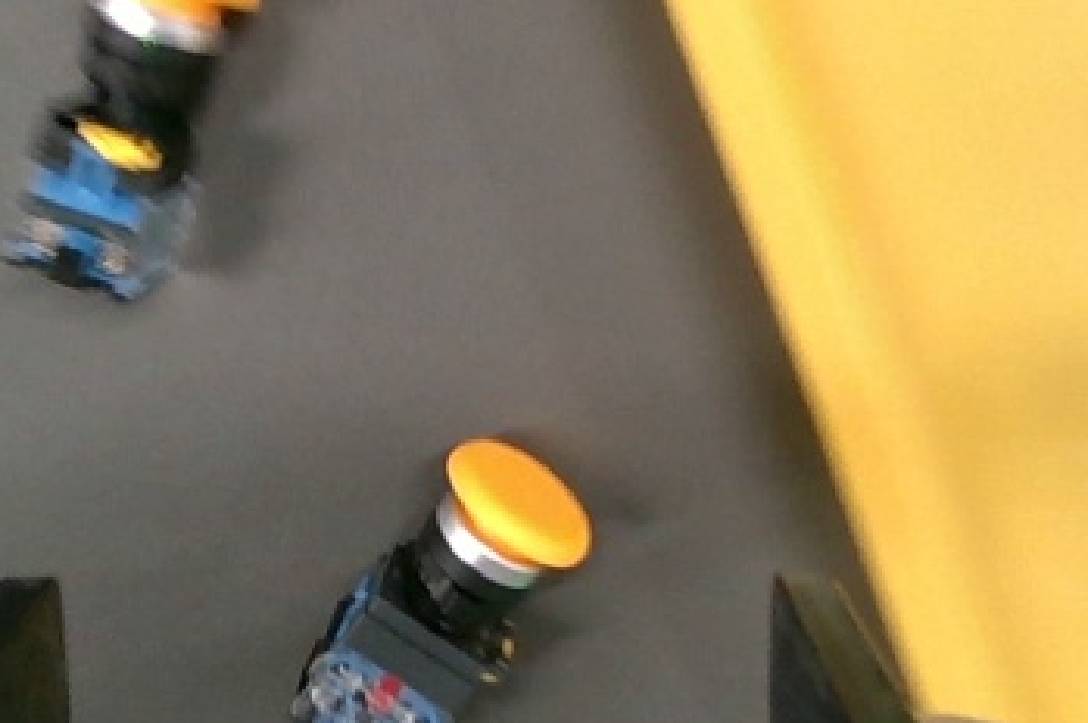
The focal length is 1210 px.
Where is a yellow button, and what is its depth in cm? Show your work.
Location: (515, 503)
Edges: (457, 446), (576, 565)
Span in the image = √((576 - 457)² + (565 - 446)²) = 168 px
Real span ≈ 3.9 cm
Depth = focal length × real span / span in the image = 1210 × 3.9 / 168 = 28.1 cm
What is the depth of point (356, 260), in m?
0.300
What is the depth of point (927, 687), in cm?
27.4
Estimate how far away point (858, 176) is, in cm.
28.7
